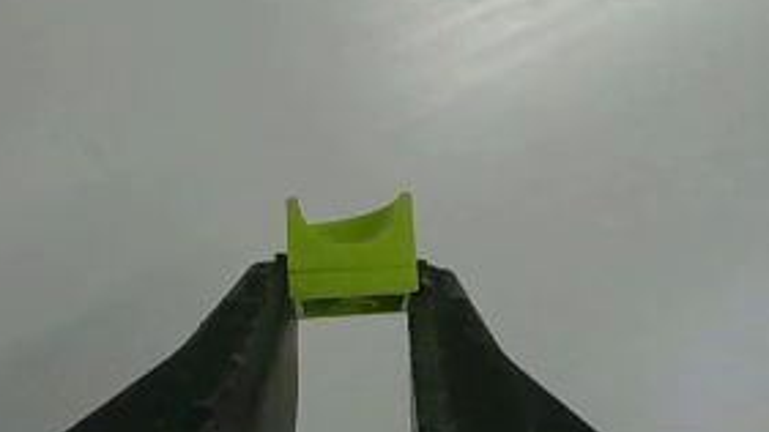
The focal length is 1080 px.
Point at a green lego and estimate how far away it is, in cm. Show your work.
Location: (354, 266)
Endpoints: (287, 259), (413, 253)
Size in the image = √((413 − 287)² + (259 − 253)²) = 126 px
Actual size ≈ 1.6 cm
Distance from the camera = focal length × actual size ÷ size in the image = 1080 × 1.6 ÷ 126 = 13.7 cm
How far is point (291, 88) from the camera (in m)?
0.315
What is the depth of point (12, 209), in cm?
30.6
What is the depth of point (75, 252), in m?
0.308
